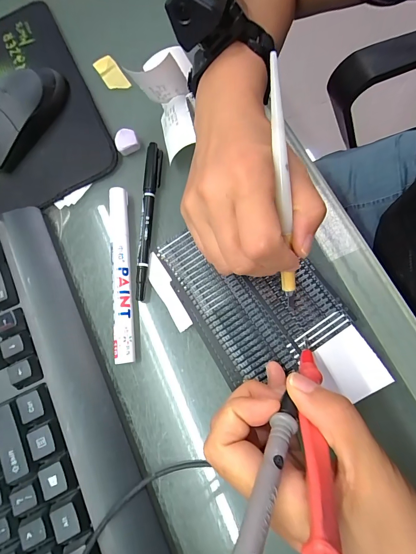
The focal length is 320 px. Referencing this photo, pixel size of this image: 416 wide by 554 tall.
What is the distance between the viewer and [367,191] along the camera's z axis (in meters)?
0.469

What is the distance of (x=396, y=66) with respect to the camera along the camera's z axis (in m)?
0.454

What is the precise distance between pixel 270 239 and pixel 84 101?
0.263 meters

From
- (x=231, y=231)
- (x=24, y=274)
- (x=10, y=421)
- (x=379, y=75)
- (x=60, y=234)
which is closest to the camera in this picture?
(x=231, y=231)

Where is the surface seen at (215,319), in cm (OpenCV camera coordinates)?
(0.6, 3.1, 23.2)

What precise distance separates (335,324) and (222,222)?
110 mm

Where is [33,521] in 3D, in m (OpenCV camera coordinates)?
(-0.107, 0.149, 0.195)

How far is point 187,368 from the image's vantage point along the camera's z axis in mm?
241

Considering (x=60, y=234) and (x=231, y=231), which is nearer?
(x=231, y=231)

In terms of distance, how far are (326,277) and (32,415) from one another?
0.230 meters

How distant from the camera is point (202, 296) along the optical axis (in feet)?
0.780

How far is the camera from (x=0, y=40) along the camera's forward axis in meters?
0.349

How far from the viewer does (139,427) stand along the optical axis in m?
0.233

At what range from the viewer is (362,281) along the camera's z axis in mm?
246

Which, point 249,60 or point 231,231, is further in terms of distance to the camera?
point 249,60

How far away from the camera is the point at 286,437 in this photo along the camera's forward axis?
150 mm

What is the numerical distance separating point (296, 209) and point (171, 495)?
20.9 cm

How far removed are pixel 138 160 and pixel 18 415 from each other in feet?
0.730

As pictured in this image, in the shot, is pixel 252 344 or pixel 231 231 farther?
pixel 252 344

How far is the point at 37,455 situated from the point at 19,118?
0.894 feet

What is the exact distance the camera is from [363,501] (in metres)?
0.137

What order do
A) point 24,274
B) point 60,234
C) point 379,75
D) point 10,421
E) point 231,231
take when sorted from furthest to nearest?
point 379,75 → point 60,234 → point 24,274 → point 10,421 → point 231,231

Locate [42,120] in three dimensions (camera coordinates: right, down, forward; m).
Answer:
(-0.154, -0.146, 0.298)
